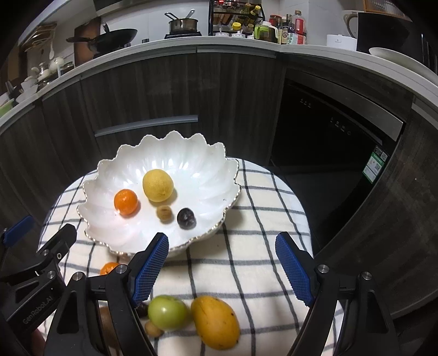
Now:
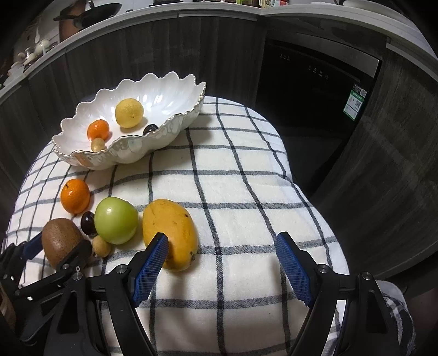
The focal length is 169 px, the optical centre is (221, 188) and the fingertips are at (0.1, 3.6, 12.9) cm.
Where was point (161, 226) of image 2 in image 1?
[214, 326]
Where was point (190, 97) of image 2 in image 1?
[220, 172]
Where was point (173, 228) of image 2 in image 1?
[224, 327]
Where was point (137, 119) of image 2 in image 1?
[168, 195]
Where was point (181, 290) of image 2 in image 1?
out of view
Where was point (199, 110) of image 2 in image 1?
[235, 200]
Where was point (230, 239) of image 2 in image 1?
[262, 322]
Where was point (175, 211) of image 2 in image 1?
[223, 311]
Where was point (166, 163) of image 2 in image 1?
[203, 251]
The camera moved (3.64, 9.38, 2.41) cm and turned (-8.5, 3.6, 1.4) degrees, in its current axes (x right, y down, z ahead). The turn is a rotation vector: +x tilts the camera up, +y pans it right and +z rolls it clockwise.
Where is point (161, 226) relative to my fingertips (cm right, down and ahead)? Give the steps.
In image 1: (214, 326)
Lens distortion: too large to triangulate
Estimated depth ≈ 13.3 cm
Right of the camera ≈ -5.0 cm
Down from the camera ≈ 3.2 cm
Offset = (right, down, depth) - fingertips = (-5.0, 3.2, 13.3) - (0.1, 3.6, 12.9) = (-5.1, -0.4, 0.4) cm
Between the fingers? no
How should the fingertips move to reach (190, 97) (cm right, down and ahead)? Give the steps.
In image 1: (220, 172)
Lens distortion: too large to triangulate
Estimated depth ≈ 27.3 cm
Right of the camera ≈ -5.6 cm
Down from the camera ≈ -16.7 cm
Offset = (right, down, depth) - fingertips = (-5.6, -16.7, 27.3) - (0.1, 3.6, 12.9) = (-5.7, -20.3, 14.4) cm
Between the fingers? no
